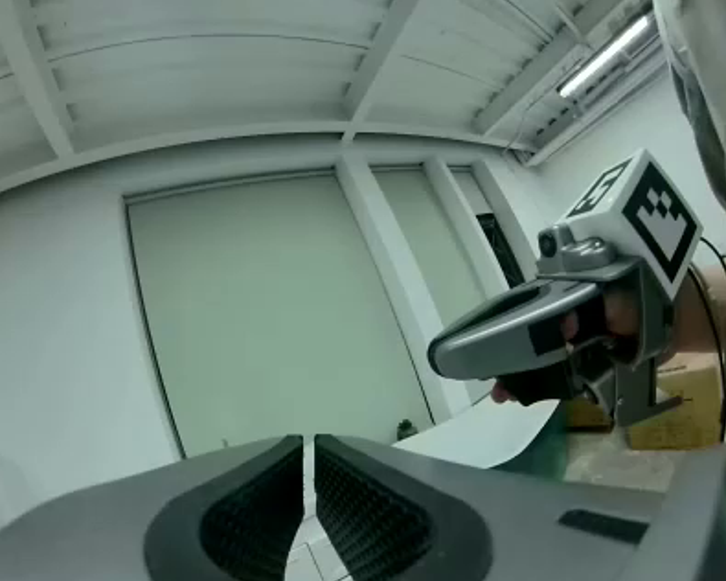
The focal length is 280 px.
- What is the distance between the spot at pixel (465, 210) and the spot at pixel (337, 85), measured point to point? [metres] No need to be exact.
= 1.5
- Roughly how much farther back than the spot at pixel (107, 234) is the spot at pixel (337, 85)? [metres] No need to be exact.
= 0.6
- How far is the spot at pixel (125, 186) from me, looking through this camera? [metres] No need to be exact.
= 1.2
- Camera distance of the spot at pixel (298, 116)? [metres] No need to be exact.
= 1.7
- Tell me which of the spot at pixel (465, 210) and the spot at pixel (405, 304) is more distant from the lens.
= spot at pixel (465, 210)
